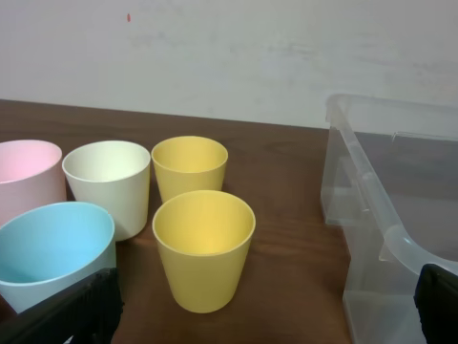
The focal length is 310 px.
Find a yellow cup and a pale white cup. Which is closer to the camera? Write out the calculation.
Yellow cup: at (204, 221), depth ~ 27.3 cm
Pale white cup: at (106, 165), depth ~ 32.5 cm
Comparison: 27.3 < 32.5
Closer: yellow cup
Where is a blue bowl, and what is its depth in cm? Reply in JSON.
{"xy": [52, 247], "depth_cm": 23.8}
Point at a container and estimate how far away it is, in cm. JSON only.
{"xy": [444, 196], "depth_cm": 43.5}
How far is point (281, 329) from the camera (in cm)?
25.7
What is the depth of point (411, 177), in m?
0.418
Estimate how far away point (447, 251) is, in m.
0.352
